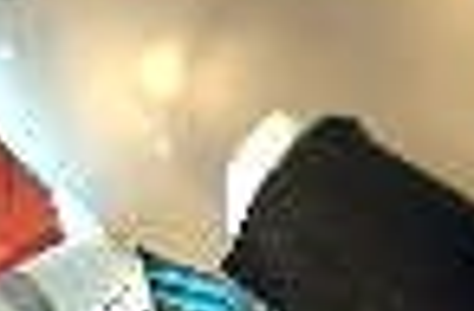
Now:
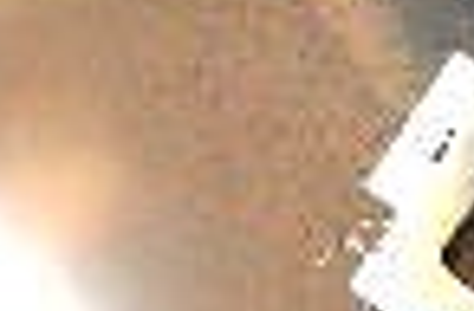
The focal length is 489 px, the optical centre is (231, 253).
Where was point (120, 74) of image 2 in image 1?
out of view
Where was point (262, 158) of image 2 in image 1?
out of view
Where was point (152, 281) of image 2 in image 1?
out of view
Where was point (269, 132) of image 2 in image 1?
out of view
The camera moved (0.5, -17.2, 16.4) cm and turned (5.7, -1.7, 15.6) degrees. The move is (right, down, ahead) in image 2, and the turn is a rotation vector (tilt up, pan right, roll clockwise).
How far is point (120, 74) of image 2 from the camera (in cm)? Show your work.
Same point in image 1: out of view, so can't triangulate
Depth ≈ 8.3 cm
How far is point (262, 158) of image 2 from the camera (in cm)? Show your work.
Same point in image 1: out of view, so can't triangulate
Depth ≈ 7.9 cm
